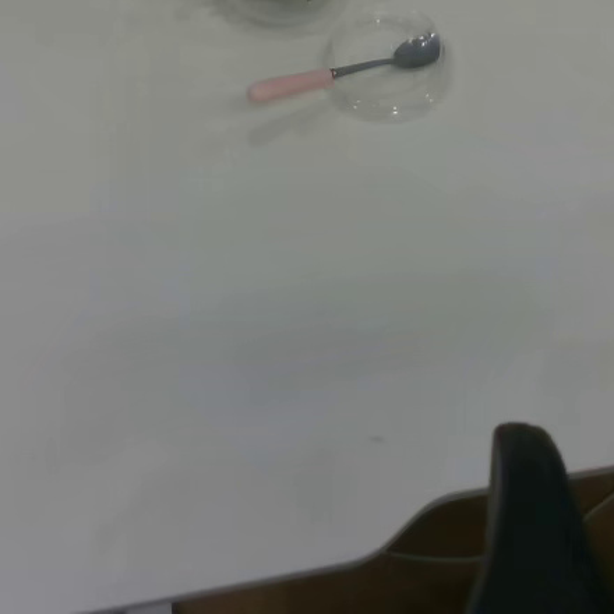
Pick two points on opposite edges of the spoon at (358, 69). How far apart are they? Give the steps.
Physical size ≈ 13.1 cm
Edge pixels: (252, 100), (440, 46)
Apparent size = sqrt((440 - 252)^2 + (100 - 46)^2) = 196 px
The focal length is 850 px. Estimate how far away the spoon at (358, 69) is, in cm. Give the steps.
Distance = focal length * physical size / apparent size = 850 * 13.1 / 196 = 56.8 cm
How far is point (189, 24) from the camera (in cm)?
59.1
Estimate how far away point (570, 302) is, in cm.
50.2
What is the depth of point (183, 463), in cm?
46.3
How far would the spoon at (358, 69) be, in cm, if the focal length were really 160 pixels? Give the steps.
Distance = focal length * physical size / apparent size = 160 * 13.1 / 196 = 10.7 cm
